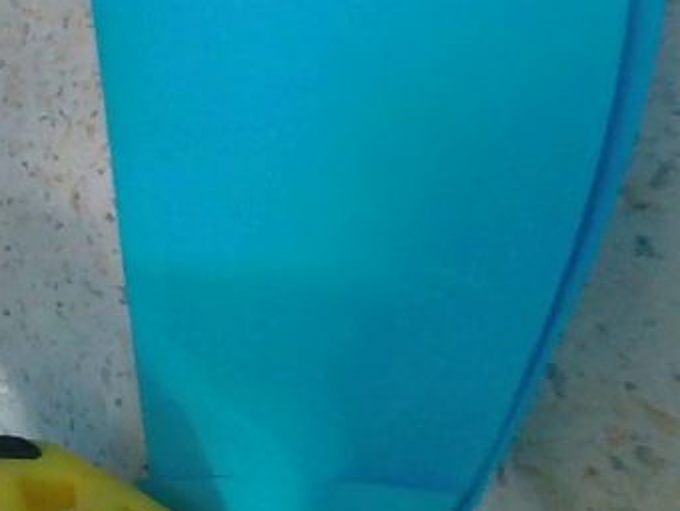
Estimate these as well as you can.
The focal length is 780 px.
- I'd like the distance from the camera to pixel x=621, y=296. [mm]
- Roughly 91 mm.
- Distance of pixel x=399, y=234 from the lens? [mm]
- Roughly 106 mm.
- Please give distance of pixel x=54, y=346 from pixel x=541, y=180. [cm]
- Roughly 11.6 cm.
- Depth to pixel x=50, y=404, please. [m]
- Roughly 0.168 m.
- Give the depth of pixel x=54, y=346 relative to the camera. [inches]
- Roughly 6.5 in.
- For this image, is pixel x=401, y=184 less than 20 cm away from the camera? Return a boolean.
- True
